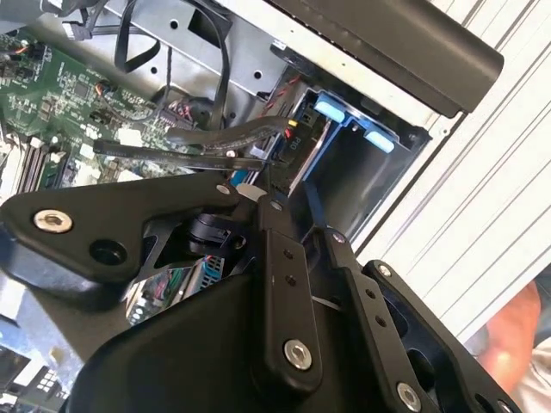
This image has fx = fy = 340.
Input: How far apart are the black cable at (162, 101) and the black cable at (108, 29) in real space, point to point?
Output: 7.0 centimeters.
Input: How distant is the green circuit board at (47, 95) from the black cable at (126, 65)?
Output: 12.1 centimeters.
